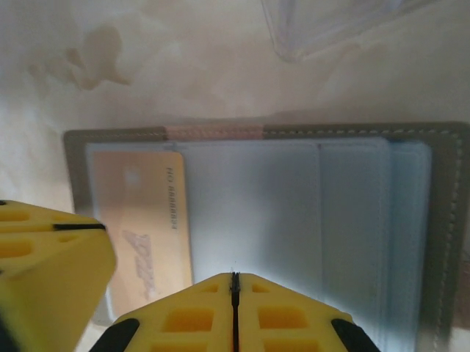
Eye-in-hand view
- Is the thin orange-gold plastic credit card found on the right side of the jaws from the camera's view?
A) Yes
B) No
- B
